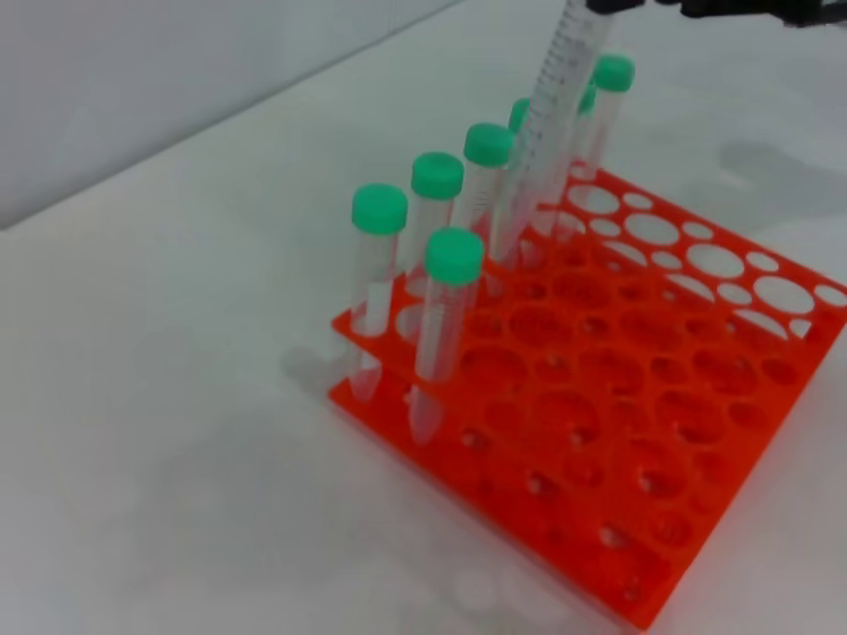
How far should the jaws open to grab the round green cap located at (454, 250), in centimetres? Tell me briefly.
Width-wise, the round green cap located at (454, 250) comes in at 2.0 centimetres.

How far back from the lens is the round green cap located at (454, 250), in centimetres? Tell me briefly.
The round green cap located at (454, 250) is at a depth of 27.7 centimetres.

